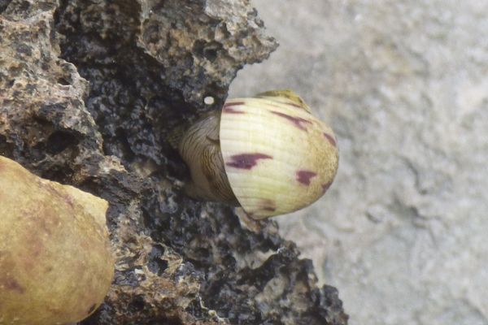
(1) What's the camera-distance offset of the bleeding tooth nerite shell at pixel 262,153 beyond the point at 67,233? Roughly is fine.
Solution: About 46 mm.
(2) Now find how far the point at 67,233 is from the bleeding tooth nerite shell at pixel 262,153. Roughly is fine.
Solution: Approximately 54 mm.
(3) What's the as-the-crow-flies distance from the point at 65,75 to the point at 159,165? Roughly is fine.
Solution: Close to 33 mm.
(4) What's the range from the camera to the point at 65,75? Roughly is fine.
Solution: Somewhere near 183 mm.
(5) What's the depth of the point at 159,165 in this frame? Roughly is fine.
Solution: Its depth is about 210 mm.
